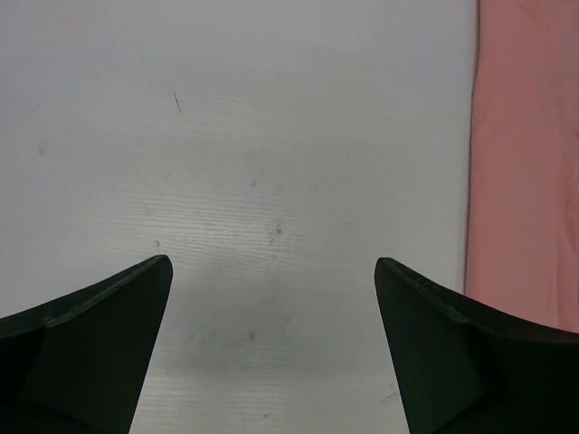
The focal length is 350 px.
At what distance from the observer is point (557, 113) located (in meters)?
0.34

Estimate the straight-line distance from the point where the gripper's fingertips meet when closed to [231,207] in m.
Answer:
0.14

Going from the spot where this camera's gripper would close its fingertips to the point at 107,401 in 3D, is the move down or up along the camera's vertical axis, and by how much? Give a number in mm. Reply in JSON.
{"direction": "down", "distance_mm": 33}

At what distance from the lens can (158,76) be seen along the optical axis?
28.5cm

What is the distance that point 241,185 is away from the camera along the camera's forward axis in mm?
287

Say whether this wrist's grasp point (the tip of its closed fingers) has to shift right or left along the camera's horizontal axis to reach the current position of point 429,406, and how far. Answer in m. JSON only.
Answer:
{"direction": "right", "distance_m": 0.045}

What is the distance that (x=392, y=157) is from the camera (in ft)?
1.02

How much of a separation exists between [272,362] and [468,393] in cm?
22.1

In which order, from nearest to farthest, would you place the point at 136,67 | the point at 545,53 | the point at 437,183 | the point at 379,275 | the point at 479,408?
the point at 479,408, the point at 379,275, the point at 136,67, the point at 437,183, the point at 545,53

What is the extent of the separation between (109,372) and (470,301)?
4.02 inches

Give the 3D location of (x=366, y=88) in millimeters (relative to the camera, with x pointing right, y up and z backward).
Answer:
(73, 120, -315)

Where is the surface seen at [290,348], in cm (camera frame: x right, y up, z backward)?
(0.4, -10.0, -28.1)

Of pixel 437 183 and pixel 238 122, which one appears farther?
pixel 437 183

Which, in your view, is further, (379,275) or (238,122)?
(238,122)

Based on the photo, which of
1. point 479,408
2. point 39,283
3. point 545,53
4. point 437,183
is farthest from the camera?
point 545,53

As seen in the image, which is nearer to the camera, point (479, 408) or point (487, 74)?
point (479, 408)

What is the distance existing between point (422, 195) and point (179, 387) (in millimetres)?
255

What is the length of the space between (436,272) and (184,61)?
11.00 inches

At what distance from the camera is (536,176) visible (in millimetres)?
329

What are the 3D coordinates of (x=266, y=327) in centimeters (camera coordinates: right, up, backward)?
(-1.5, -8.3, -27.9)

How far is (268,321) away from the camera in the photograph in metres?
0.28

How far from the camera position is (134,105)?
0.28 m

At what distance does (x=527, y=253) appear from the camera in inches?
12.60

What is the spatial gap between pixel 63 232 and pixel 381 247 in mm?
251

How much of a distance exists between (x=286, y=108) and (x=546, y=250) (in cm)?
27.1

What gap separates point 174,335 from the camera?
267 millimetres

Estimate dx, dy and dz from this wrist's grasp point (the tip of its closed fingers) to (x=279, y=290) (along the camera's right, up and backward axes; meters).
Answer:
(0.000, -0.038, -0.135)
